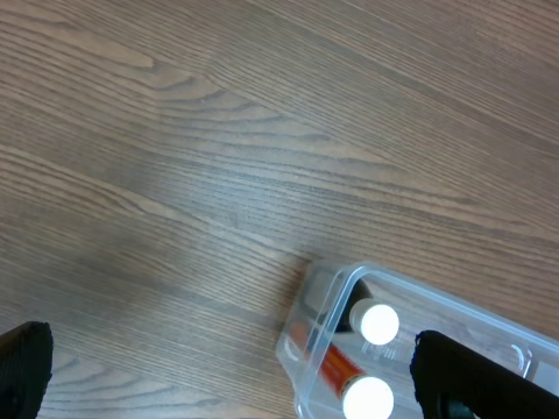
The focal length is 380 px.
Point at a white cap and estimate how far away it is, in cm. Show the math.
Location: (367, 399)
Opposite edges: (341, 397), (393, 397)
Apparent size = 393 - 341 = 52 px
Actual size: about 3.5 cm
Depth = focal length * actual size / apparent size = 380 * 3.5 / 52 = 25.6 cm
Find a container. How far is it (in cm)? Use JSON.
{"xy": [341, 284], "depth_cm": 29.1}
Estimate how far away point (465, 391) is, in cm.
7.4
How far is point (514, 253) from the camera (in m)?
0.426
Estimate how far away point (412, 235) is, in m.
0.402
